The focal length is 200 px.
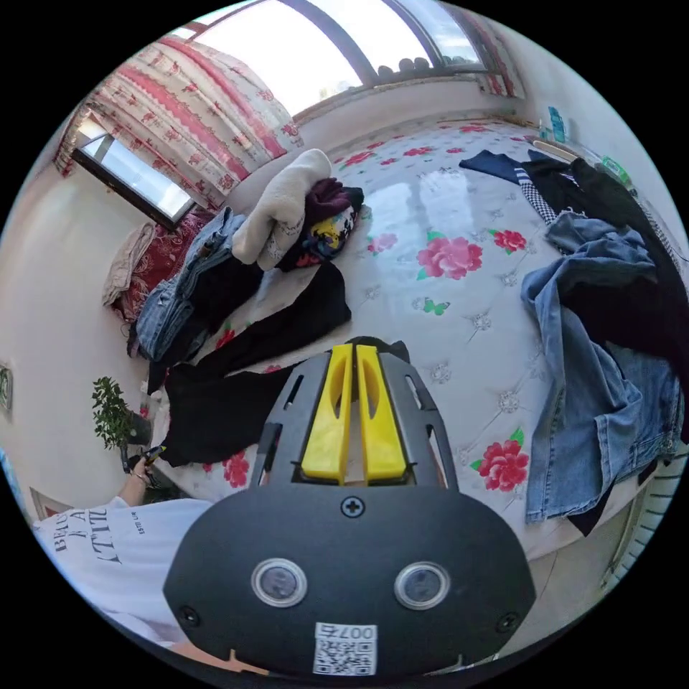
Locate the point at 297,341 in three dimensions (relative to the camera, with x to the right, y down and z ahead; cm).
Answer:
(-10.5, -2.3, 44.1)

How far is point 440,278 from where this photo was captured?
13.51 inches

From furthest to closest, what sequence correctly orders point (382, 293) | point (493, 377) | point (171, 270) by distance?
point (171, 270), point (382, 293), point (493, 377)

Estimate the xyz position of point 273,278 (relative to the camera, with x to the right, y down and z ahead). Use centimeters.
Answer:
(-24.2, -25.0, 63.0)

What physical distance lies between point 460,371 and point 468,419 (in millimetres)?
73

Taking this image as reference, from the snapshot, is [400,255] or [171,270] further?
[171,270]

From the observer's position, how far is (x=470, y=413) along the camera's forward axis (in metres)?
0.25

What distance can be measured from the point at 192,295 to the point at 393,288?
0.65 m

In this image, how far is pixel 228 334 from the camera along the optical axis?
2.114ft

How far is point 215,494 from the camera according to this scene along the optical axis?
40.8cm

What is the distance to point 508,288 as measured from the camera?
27.4 centimetres

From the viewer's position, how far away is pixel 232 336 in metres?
0.62

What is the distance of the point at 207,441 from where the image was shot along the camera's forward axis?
1.499ft

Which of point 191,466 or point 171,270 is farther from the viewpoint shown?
point 171,270

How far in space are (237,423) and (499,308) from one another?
0.61m

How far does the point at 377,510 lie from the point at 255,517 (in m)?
0.03

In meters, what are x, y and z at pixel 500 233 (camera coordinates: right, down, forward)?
(0.336, -0.254, 0.309)

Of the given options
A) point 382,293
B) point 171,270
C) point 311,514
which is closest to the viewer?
point 311,514

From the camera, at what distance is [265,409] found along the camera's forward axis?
421 millimetres

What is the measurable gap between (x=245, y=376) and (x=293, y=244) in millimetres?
354

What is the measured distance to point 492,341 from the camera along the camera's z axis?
0.865ft

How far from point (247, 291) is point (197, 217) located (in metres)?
1.34
